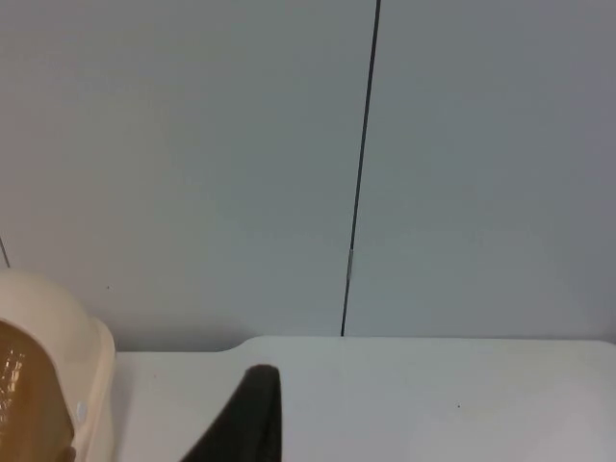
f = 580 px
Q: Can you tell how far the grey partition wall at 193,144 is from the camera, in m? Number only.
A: 0.586
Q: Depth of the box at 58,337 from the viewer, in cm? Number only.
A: 51.3
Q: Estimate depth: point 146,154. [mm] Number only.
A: 591
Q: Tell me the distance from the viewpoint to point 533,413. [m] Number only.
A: 0.682
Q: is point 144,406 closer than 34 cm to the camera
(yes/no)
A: No.
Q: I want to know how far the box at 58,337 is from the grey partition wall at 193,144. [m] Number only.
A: 0.220
